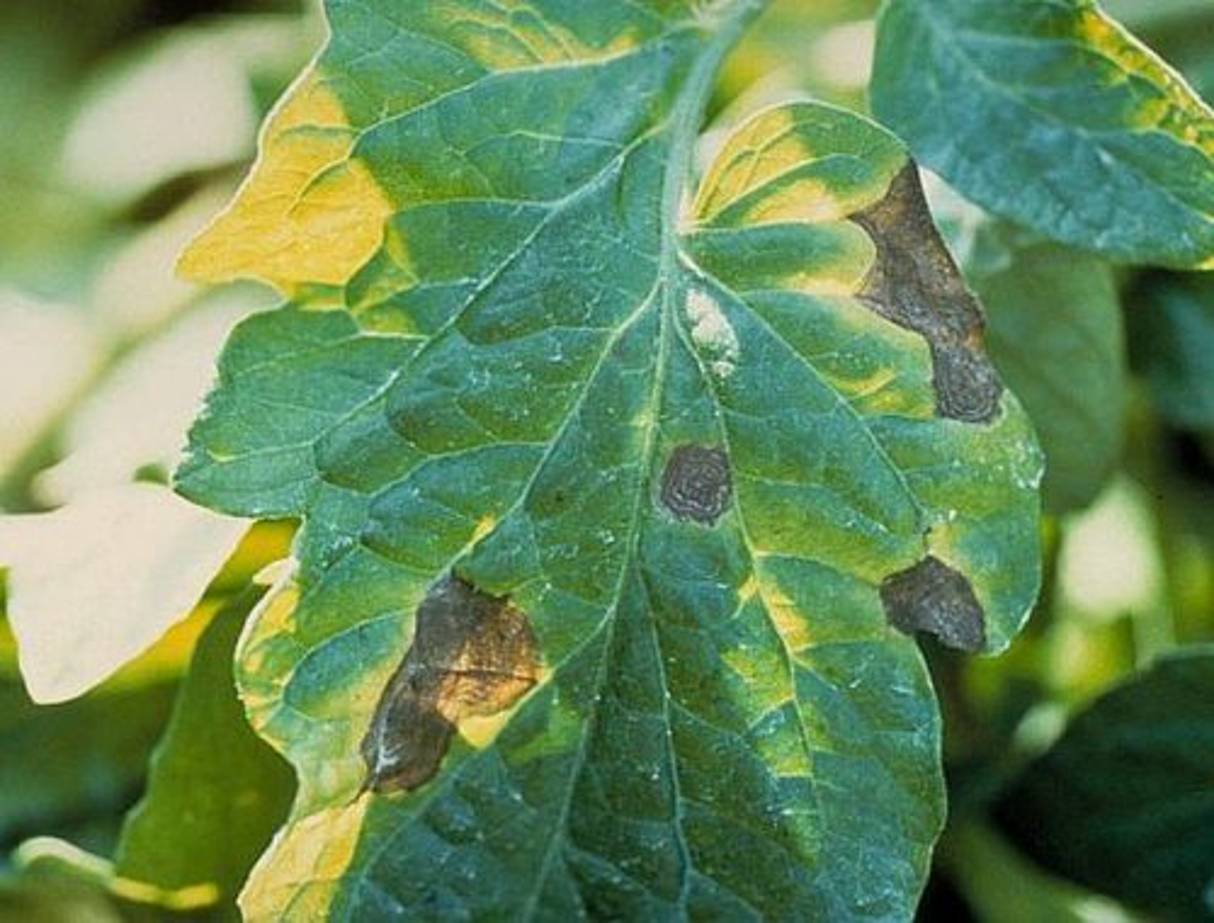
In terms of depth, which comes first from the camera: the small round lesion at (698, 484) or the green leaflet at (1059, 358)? The small round lesion
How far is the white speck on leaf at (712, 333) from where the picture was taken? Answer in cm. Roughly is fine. 30 centimeters
